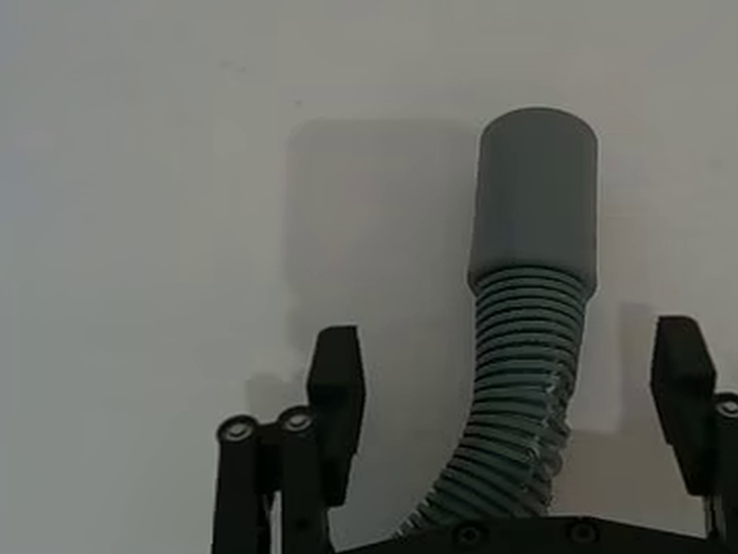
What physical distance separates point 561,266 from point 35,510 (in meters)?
0.123

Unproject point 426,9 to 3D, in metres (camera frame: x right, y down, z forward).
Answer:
(0.016, -0.074, 0.219)

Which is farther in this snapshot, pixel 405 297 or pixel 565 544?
pixel 405 297

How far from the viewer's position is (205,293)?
19.6cm

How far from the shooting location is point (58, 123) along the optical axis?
0.220 m

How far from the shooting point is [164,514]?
0.179 m

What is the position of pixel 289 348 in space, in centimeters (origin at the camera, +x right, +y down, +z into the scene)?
(-1.8, 1.6, 18.9)

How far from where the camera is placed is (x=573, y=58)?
207mm

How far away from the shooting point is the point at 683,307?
17.8cm

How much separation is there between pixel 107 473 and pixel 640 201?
137 mm

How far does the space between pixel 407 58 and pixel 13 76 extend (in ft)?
0.348

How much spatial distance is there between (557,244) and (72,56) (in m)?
0.148

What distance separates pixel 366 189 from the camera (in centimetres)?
20.1

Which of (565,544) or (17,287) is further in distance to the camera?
(17,287)

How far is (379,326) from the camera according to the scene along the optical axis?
7.38 inches

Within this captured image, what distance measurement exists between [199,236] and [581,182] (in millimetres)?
94

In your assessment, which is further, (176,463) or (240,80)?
(240,80)

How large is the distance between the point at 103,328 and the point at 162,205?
3.3 cm

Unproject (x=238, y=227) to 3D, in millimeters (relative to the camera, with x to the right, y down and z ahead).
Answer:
(-31, -12, 202)

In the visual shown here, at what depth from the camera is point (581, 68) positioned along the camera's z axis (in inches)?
8.10

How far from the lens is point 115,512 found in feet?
0.593

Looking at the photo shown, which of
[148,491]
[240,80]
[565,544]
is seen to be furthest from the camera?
[240,80]

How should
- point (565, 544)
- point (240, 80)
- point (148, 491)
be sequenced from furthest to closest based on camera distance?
1. point (240, 80)
2. point (148, 491)
3. point (565, 544)
